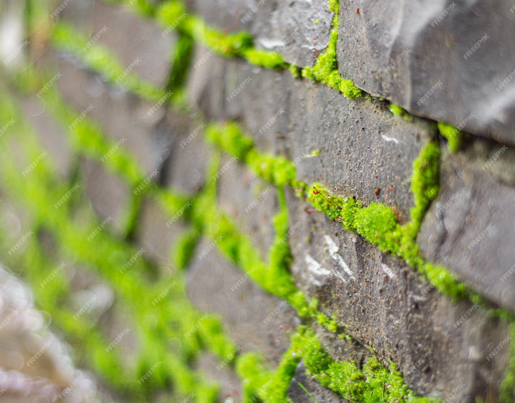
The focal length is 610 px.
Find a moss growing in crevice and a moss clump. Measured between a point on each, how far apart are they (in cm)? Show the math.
Moss growing in crevice: pixel (451, 136), depth ≈ 35.6 cm
Moss clump: pixel (424, 183), depth ≈ 37.4 cm
Difference in the image plane ≈ 2.9 cm
Depth difference = 37.4 − 35.6 = 1.8 cm
Distance = √(difference in the image plane² + depth difference²) = √(2.9² + 1.8²) = 3.4 cm
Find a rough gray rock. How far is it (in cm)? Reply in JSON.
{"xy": [319, 128], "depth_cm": 46.4}
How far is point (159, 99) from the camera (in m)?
0.669
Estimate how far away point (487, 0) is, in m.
0.316
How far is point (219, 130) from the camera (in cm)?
59.9
